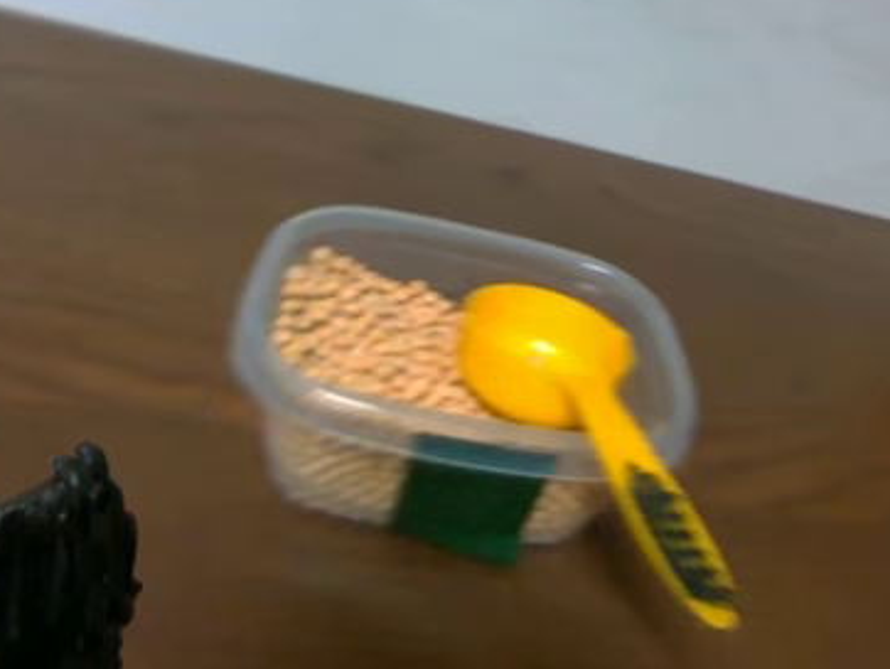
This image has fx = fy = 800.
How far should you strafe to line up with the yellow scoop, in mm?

Relative to the jaws, the side-to-side position of the yellow scoop is 12 mm to the right.

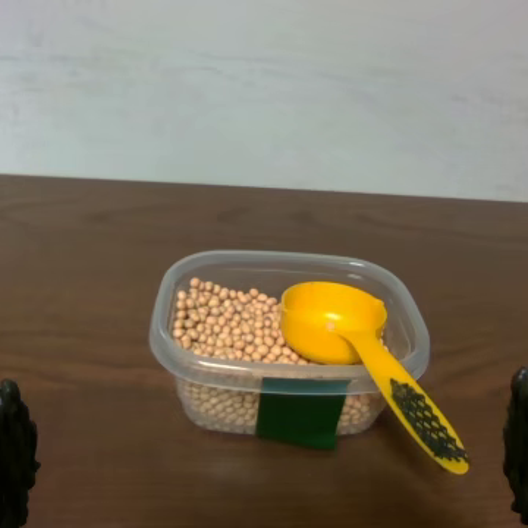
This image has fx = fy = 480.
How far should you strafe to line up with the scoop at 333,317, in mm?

Relative to the jaws, the side-to-side position of the scoop at 333,317 is 43 mm to the right.

